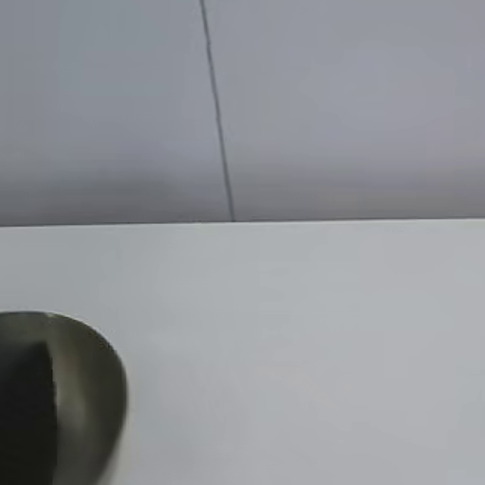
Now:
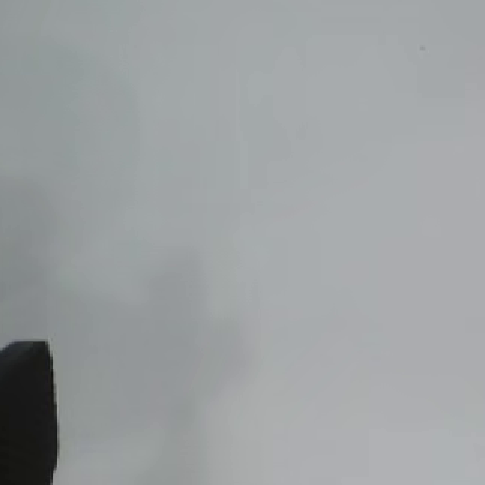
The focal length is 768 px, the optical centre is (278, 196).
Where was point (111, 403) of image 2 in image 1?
out of view
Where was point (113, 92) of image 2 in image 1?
[230, 421]
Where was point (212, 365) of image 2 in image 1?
out of view
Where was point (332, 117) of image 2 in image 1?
[413, 450]
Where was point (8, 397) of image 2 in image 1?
on the gripper
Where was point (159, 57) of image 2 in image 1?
[267, 387]
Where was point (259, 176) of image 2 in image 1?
out of view
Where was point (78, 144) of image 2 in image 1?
[203, 472]
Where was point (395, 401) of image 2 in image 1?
out of view
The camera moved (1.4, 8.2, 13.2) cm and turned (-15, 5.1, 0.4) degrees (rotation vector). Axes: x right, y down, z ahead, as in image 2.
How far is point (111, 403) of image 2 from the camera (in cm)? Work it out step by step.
Same point in image 1: out of view, so can't triangulate
Depth: about 36.0 cm
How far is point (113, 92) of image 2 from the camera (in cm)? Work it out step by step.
Same point in image 1: (230, 421)
Lens distortion: small
Corrected for the turn = (230, 421) rotated by (15, -5.1, -0.4) degrees = (165, 215)
Parallax in y = 215 - 92 = 123 px
Pixels from centre = 215 - 196 = 19 px
Depth = (focal length * move down - pixels from centre * move ahead) / parallax = (768 * 8.2 - 19 * 13.2) / 123 = (6297.6 - 250.8) / 123 = 6046.8 / 123 = 49.2 cm
